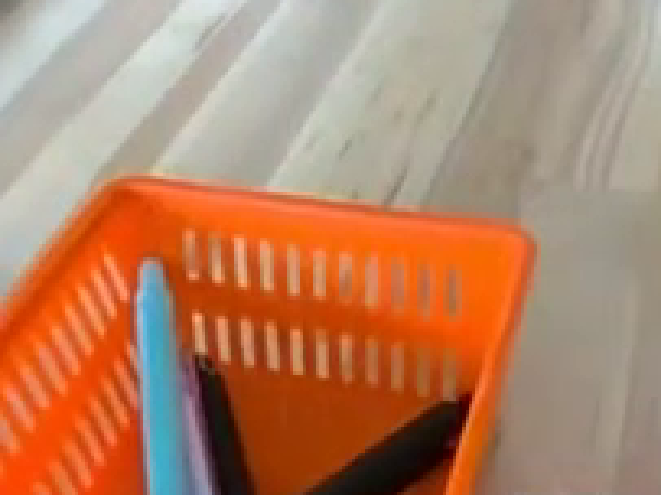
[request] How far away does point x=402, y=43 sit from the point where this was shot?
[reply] Approximately 18.1 in.
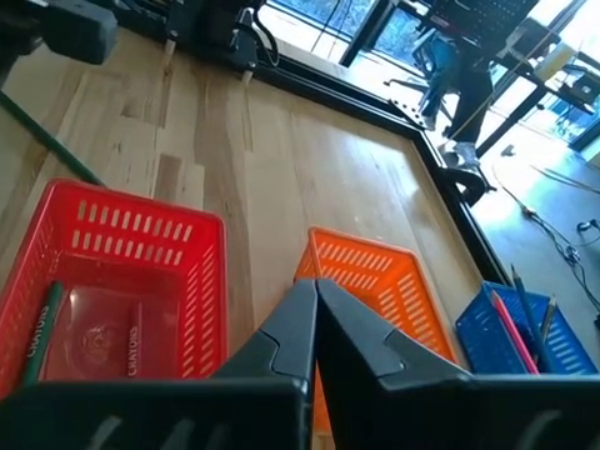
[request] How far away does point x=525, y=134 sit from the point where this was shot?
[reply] Approximately 167.4 in.
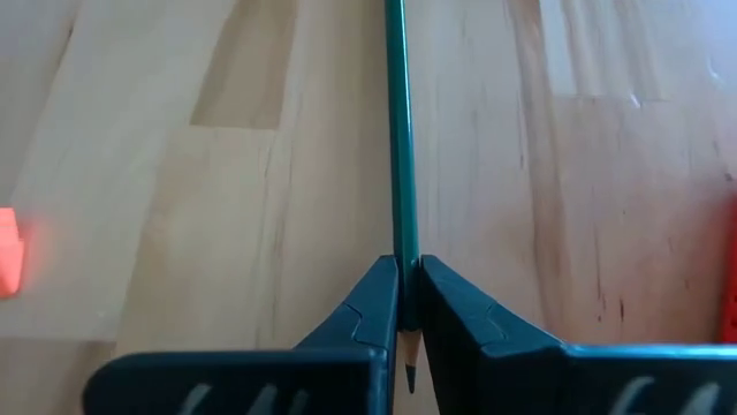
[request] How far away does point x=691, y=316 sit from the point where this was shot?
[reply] Approximately 4.2 in.
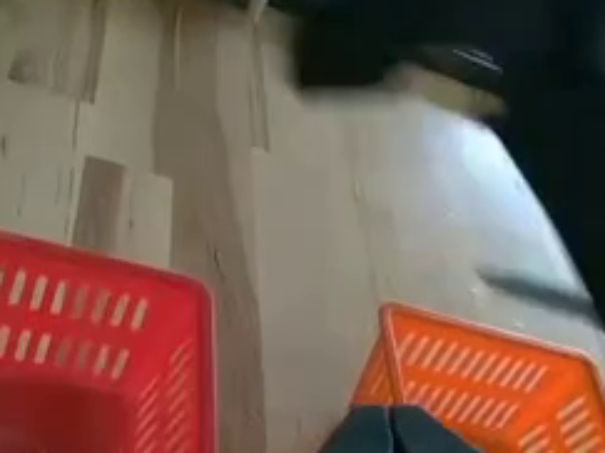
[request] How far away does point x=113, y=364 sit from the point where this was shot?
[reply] Approximately 11.7 in.
